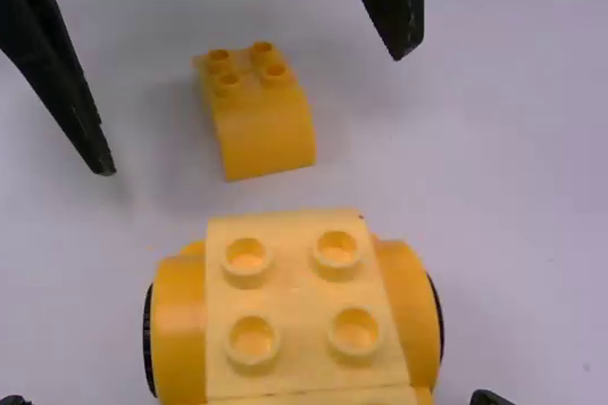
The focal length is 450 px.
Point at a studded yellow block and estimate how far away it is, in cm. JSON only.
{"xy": [252, 93], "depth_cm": 15.0}
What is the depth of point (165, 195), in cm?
15.4
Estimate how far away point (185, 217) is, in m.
0.147
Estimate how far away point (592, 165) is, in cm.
15.3
